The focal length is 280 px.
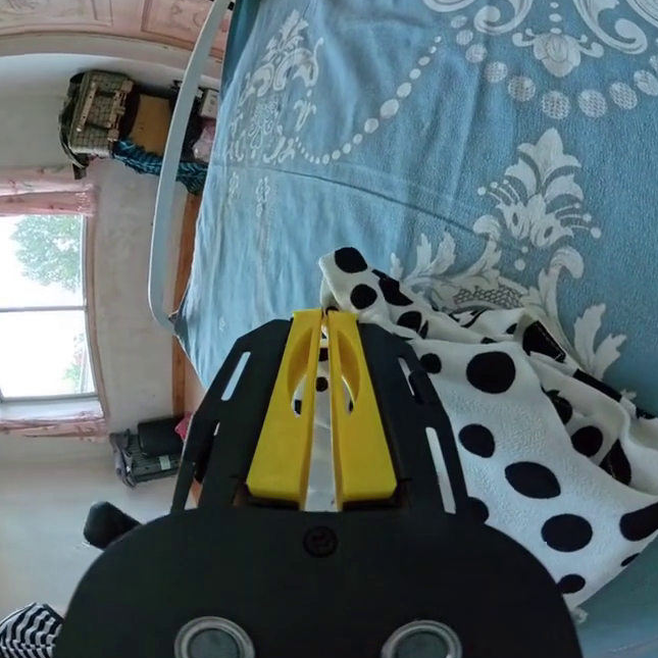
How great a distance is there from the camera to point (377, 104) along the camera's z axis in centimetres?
22.2

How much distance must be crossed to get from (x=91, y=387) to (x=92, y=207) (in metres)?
2.501

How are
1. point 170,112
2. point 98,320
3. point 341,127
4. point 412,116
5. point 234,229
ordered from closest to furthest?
point 412,116
point 341,127
point 234,229
point 170,112
point 98,320

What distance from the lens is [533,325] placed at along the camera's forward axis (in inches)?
5.80

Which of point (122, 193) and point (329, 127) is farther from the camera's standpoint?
point (122, 193)

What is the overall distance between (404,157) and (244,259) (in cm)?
30.9

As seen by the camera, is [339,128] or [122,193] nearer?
[339,128]

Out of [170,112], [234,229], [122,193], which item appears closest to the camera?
[234,229]

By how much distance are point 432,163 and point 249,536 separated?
24.3 cm

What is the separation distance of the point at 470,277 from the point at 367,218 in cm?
11.2

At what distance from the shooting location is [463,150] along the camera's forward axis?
0.171m

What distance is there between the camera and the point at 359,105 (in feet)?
0.783

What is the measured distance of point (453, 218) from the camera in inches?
7.33

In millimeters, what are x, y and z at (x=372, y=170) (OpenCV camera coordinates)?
(41, -145, 237)

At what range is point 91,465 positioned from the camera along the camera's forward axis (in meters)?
3.089

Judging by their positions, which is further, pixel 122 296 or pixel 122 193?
pixel 122 296

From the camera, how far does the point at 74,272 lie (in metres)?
2.395

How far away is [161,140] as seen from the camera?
1649mm

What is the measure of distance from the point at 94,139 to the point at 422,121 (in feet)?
7.357

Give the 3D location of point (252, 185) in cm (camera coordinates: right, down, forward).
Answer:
(-12.3, -23.2, 41.5)

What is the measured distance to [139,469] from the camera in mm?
3161

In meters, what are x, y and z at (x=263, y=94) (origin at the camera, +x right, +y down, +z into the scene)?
(-0.112, -0.406, 0.387)

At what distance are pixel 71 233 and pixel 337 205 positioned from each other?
134.49 inches
